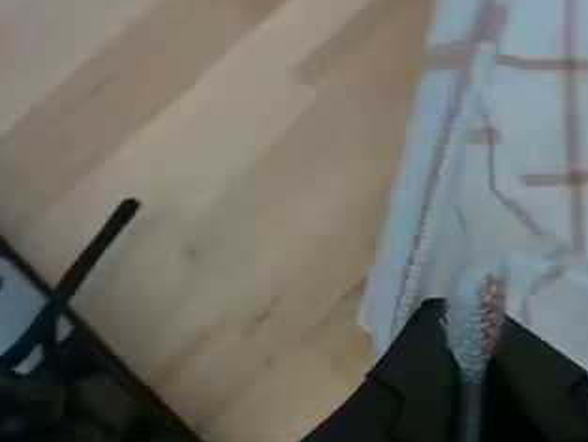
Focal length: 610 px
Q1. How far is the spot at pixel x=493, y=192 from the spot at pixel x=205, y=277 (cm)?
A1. ~15.0 centimetres

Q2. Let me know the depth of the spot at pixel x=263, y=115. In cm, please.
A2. 31.5 centimetres, roughly.

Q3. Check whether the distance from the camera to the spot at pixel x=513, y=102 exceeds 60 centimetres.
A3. No

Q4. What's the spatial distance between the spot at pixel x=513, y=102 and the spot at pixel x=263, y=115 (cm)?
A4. Somewhere around 12.8 centimetres.

